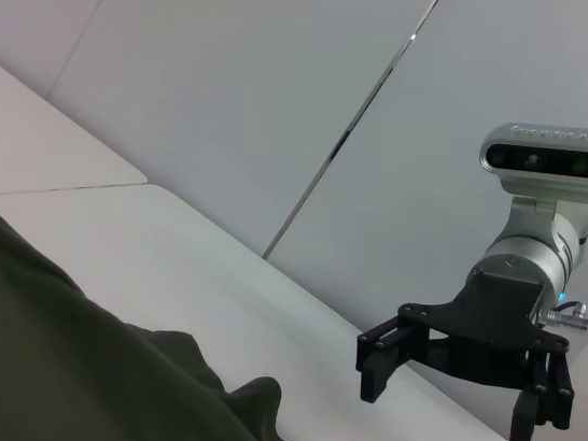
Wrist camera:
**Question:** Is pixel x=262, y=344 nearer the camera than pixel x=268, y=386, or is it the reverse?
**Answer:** pixel x=268, y=386

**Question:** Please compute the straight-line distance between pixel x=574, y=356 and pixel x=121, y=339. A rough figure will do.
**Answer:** approximately 22 inches

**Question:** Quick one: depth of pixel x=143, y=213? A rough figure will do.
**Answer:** approximately 28 inches

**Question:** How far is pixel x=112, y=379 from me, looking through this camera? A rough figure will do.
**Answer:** approximately 16 inches

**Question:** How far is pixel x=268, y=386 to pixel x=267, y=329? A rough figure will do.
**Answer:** approximately 6 inches

